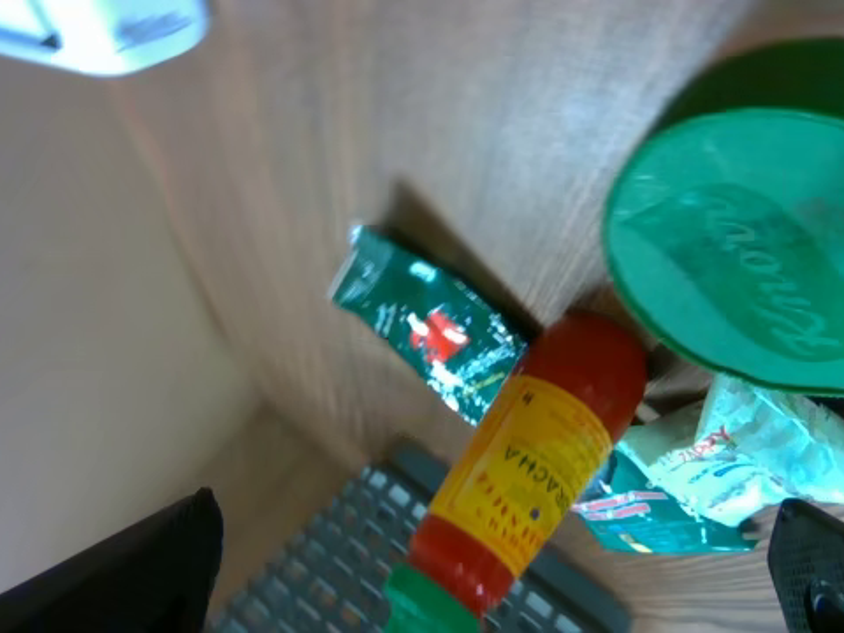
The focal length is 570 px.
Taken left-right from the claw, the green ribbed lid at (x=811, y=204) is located 5.0 cm to the right.
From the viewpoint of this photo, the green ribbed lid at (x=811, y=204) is 8.9 cm away.
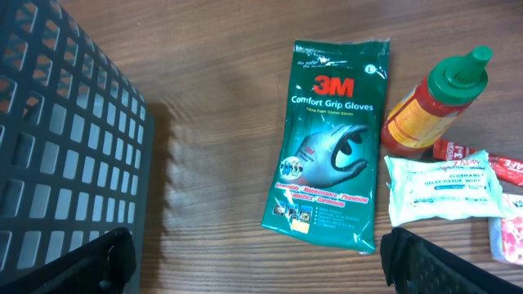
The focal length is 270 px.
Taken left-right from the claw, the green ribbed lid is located 15.8 cm to the right.
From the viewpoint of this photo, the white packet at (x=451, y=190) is 29.6 cm away.
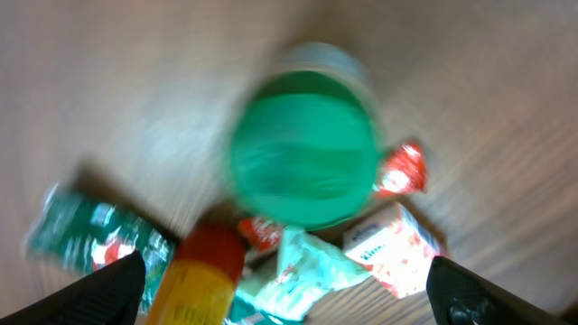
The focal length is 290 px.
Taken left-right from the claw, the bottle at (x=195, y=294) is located 6.5 cm to the left.
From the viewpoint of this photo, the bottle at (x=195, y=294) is 20.7 cm away.
